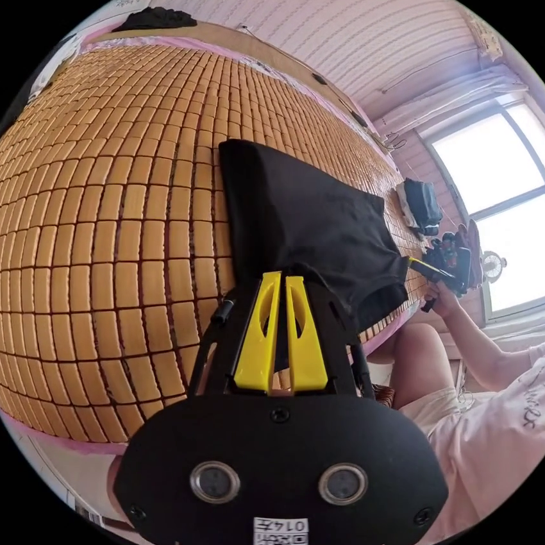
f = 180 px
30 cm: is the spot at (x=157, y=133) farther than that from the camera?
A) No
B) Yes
A)
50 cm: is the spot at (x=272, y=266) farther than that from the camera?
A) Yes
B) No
B)
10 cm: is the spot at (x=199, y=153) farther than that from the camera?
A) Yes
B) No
A)
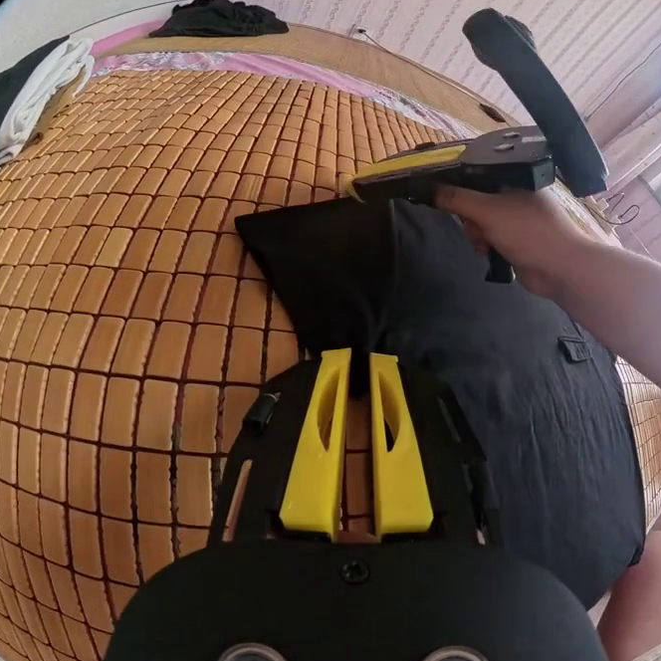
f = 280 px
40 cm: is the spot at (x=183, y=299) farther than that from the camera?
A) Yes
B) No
B)
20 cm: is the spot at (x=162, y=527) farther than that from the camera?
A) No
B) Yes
A)
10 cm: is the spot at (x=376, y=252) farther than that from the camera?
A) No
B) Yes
B)
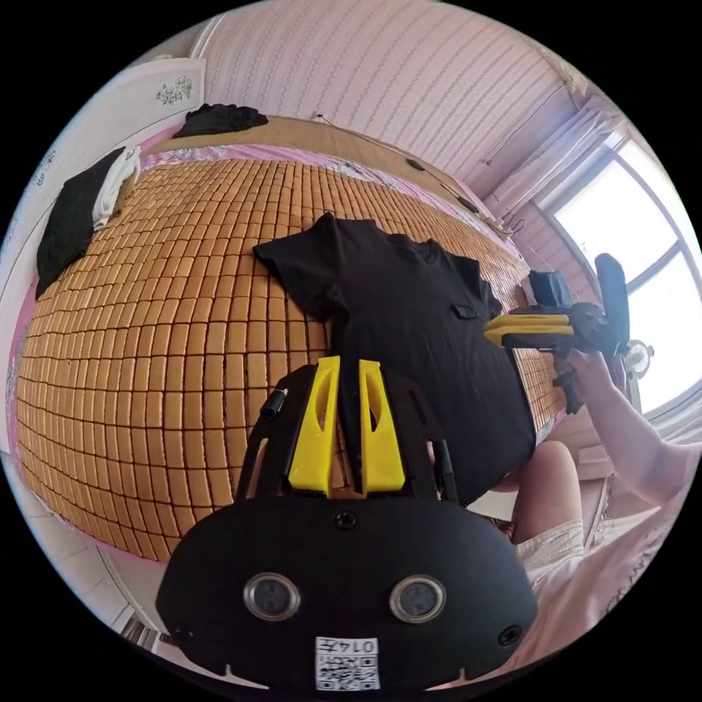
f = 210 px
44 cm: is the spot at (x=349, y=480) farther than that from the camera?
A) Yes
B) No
B)
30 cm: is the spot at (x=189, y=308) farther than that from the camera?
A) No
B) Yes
A)
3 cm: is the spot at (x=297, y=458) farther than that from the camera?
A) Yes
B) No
A)
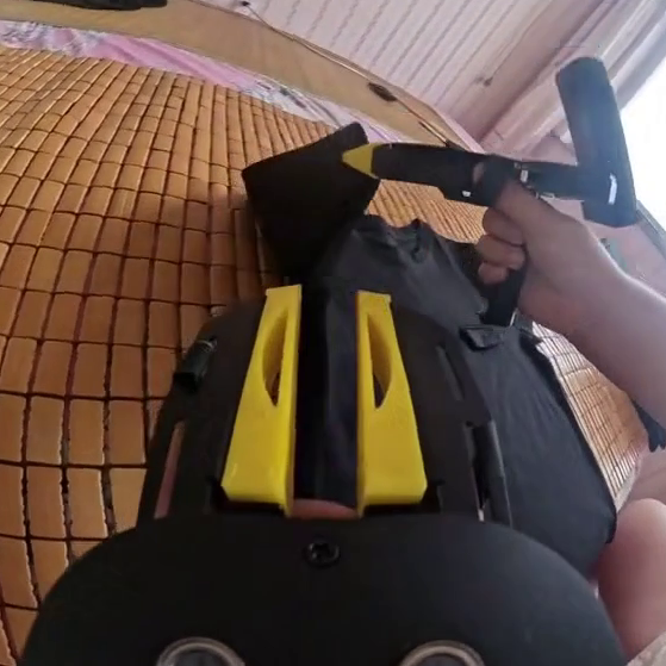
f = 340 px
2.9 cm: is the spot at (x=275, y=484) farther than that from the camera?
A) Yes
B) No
A)
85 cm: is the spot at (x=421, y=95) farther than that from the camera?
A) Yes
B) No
A)
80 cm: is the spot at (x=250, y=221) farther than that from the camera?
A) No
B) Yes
A)
